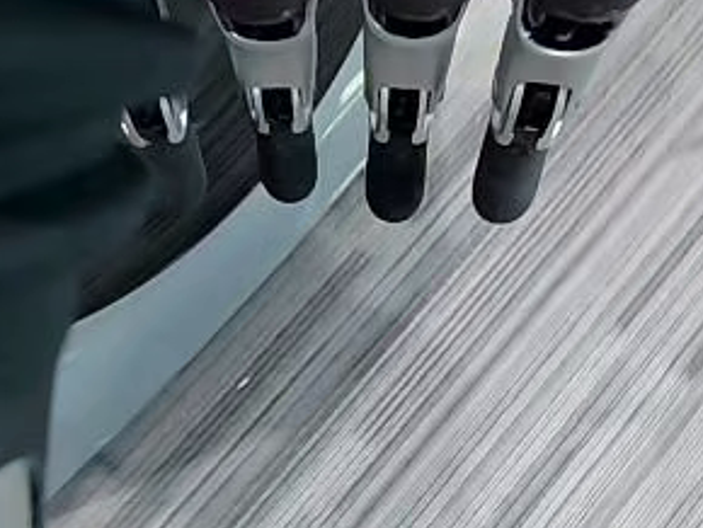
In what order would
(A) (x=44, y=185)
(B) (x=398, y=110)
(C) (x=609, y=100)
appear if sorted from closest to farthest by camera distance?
(A) (x=44, y=185), (B) (x=398, y=110), (C) (x=609, y=100)

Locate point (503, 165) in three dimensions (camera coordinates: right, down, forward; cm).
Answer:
(3.3, -2.1, 17.2)

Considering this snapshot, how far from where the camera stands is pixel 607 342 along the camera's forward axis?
2.088 feet

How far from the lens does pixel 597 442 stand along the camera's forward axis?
0.606m

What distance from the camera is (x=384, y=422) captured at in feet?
2.004

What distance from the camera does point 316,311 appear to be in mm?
649

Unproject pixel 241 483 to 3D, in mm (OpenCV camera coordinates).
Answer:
(-90, 176, 594)

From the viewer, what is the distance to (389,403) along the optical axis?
61.7cm

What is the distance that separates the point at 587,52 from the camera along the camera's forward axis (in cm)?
14.1

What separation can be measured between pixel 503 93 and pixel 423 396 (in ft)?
1.590

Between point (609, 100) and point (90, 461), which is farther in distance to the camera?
point (609, 100)

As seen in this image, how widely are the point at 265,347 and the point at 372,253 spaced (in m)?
0.124

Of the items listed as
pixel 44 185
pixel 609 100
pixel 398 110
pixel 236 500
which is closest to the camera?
pixel 44 185

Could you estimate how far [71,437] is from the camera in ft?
1.754

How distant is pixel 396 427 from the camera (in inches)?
24.00

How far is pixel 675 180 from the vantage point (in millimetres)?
692

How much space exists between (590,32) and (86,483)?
1.868ft

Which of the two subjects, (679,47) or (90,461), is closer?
(90,461)

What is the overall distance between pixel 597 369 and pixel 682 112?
253 millimetres

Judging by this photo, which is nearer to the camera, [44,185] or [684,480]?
[44,185]

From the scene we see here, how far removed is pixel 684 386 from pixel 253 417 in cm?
35.6

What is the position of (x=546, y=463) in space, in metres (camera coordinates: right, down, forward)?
(0.157, 0.160, 0.598)

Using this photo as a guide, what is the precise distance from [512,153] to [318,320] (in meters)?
0.487
